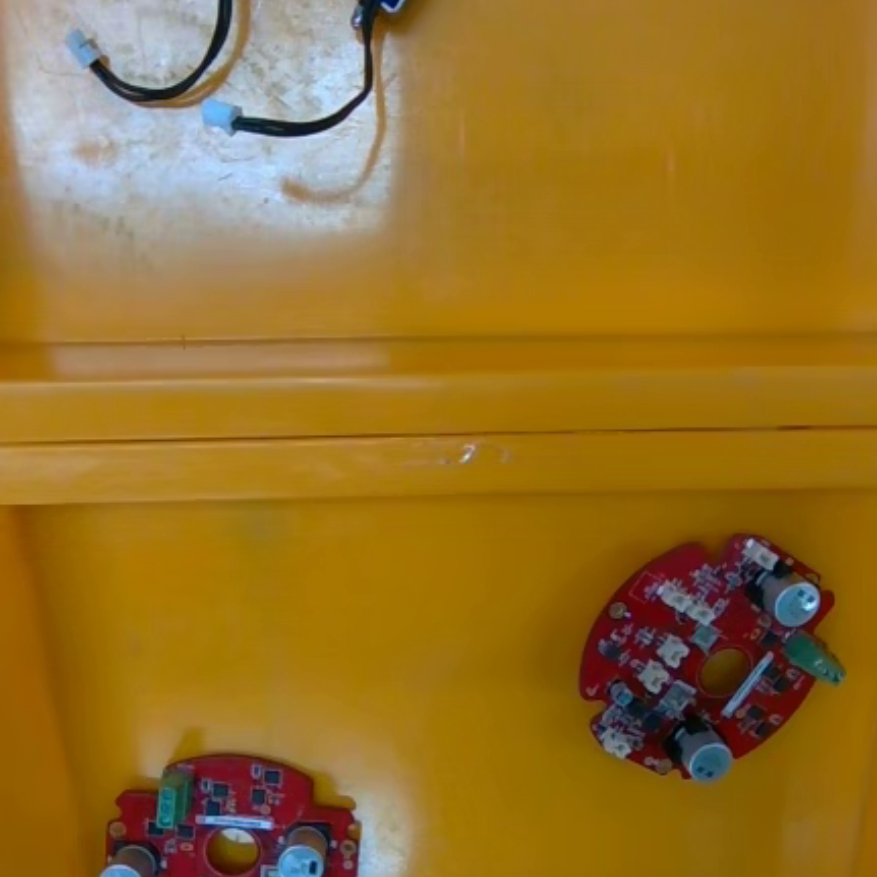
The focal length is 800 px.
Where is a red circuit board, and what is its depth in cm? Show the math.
Position in the image: (269, 802)
Opposite edges: (107, 854), (357, 865)
Apparent size = sqrt((357 - 107)**2 + (865 - 854)**2) = 250 px
Real size ~ 9.1 cm
Distance from the camera = focal length * real size / apparent size = 800 * 9.1 / 250 = 29.1 cm
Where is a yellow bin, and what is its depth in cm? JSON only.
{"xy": [381, 454], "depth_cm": 19.6}
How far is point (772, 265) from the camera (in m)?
0.25
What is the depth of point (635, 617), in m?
0.27
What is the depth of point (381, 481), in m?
0.20
